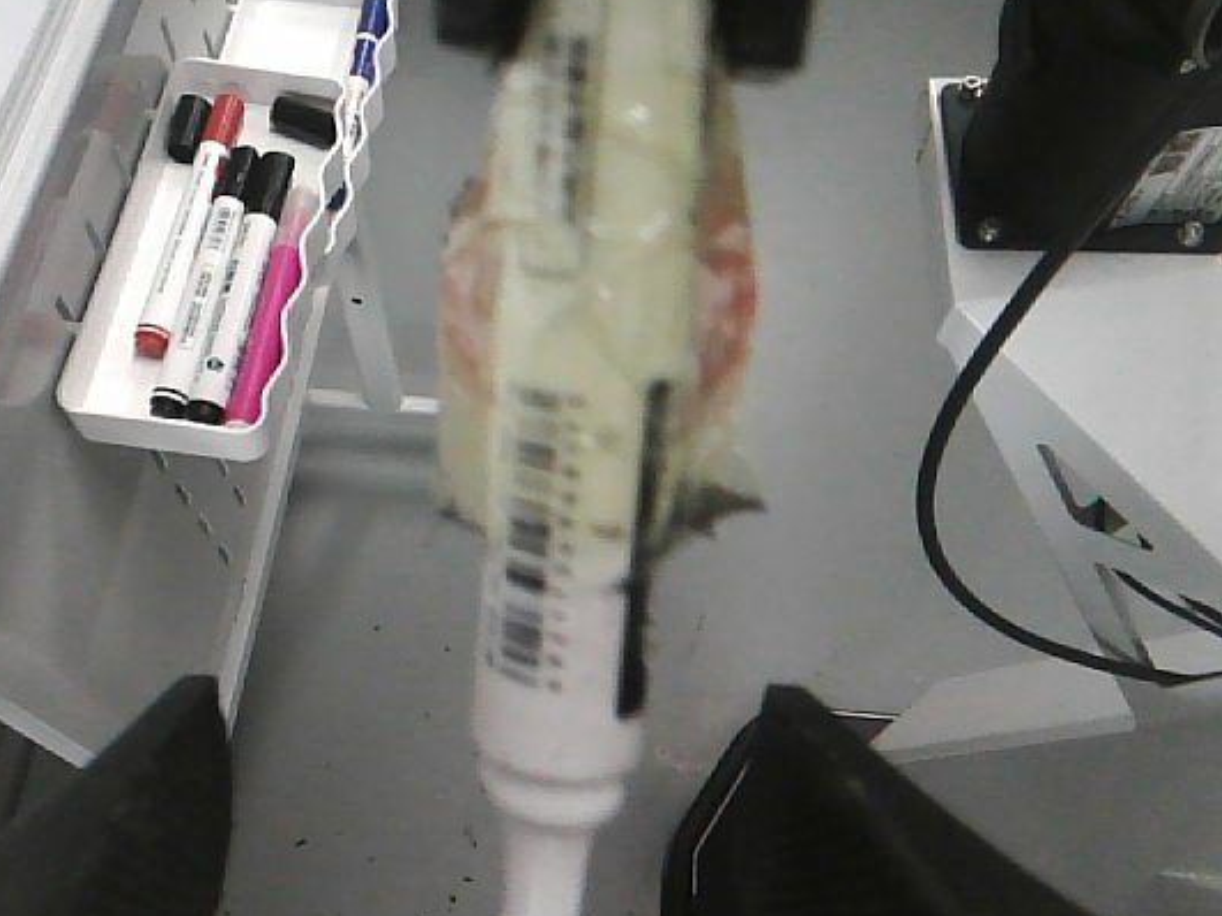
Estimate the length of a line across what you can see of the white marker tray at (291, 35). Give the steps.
Real size ≈ 10.0 cm
Edge pixels: (137, 171), (345, 245)
Size in the image = sqrt((345 - 137)^2 + (245 - 171)^2) = 221 px
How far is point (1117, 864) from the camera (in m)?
0.522
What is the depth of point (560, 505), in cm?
8.3
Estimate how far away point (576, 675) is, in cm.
8.4
